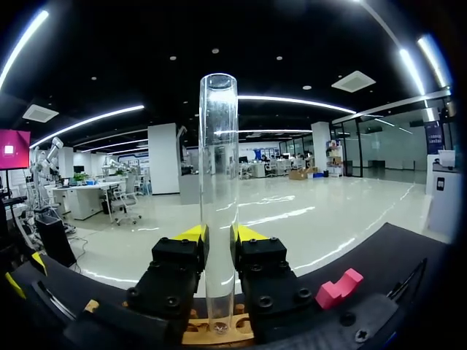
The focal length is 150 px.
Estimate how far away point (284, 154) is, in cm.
565.8
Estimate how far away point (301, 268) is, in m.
1.12
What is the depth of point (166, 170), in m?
4.68
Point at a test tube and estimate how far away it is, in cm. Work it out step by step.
Position in the image: (217, 94)
Endpoints: (200, 203), (237, 203)
Span in the image = 237 - 200 = 37 px
Physical span ≈ 2.2 cm
Depth = focal length × physical span / span in the image = 150 × 2.2 / 37 = 8.9 cm
